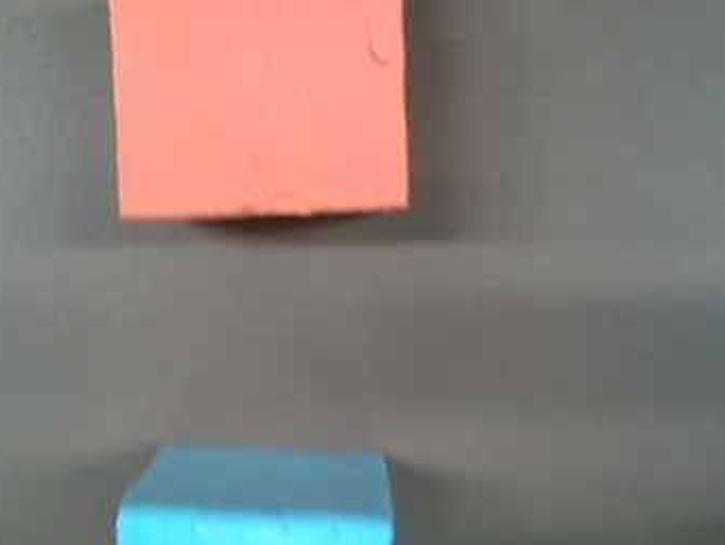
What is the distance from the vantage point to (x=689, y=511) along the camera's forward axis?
0.232m

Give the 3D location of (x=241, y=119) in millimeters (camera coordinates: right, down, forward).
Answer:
(-25, -31, 171)

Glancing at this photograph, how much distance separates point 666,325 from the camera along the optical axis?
9.03 inches

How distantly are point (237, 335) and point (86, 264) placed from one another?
46mm

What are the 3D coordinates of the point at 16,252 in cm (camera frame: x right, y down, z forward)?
(-9.6, -0.6, 22.6)

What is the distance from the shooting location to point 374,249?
0.228 metres

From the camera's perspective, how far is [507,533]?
9.11 inches

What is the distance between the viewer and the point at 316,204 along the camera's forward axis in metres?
0.173

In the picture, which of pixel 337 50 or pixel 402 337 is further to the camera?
pixel 402 337

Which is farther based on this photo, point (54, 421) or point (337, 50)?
point (54, 421)

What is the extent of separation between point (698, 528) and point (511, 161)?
11.6 centimetres

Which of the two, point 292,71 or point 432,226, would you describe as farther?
point 432,226

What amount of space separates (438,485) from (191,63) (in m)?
0.131

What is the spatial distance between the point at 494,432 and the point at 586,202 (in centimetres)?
6.7

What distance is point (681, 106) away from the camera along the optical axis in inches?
8.94

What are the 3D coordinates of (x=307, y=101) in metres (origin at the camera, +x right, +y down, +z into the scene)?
(-0.011, -0.035, 0.172)

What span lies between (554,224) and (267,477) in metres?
0.102

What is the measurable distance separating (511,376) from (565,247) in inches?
1.49

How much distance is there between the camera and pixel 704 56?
0.743 ft

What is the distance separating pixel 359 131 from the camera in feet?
0.567

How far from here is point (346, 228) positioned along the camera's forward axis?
0.227 meters
